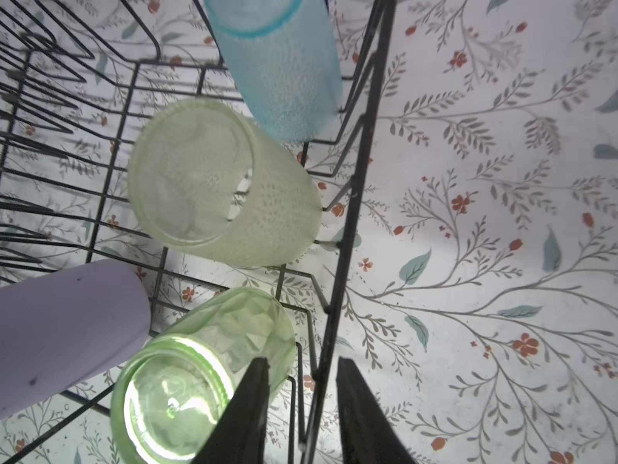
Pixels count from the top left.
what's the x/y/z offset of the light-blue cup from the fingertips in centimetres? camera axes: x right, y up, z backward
(-1.1, 12.8, -4.2)
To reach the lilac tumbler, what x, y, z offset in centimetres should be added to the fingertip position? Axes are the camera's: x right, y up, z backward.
(-15.8, -0.5, -5.9)
